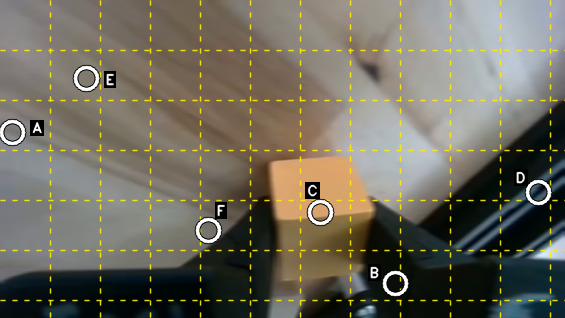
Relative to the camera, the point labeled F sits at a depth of 11.8 centimeters.
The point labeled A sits 7.9 centimeters from the camera.
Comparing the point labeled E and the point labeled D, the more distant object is the point labeled D.
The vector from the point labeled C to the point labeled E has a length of 7.6 centimeters.
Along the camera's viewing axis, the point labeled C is 8.8 centimeters out.
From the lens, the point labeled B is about 6.9 centimeters away.
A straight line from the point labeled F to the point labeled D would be 15.7 centimeters long.
